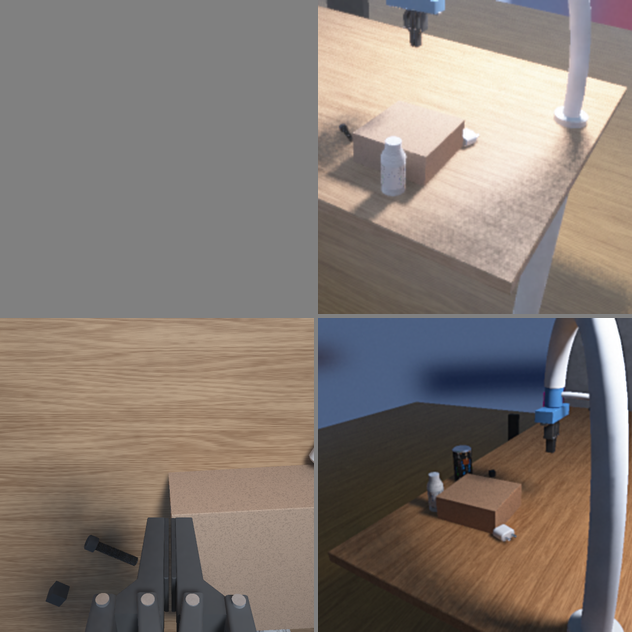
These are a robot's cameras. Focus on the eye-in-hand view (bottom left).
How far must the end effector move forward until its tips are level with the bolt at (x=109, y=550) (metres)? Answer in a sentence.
The gripper's remaining advance to be level with the bolt at (x=109, y=550) is 0.166m.

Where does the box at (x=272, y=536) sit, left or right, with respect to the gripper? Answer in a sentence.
To grasp the box at (x=272, y=536), the jaws have to slide right.

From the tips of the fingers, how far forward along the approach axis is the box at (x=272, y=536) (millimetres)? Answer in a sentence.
Along where the gripper points, the separation between its tips and the box at (x=272, y=536) is 113mm.

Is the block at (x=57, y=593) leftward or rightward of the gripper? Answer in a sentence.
Relative to the end effector, the block at (x=57, y=593) falls on the left.

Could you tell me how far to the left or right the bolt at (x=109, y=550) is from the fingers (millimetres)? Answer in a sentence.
The lateral shift required before the jaws line up with the bolt at (x=109, y=550) is 71mm to the left.

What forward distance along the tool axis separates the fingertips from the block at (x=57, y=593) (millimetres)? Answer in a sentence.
The remaining forward travel before the fingers are even with the block at (x=57, y=593) is 156mm.

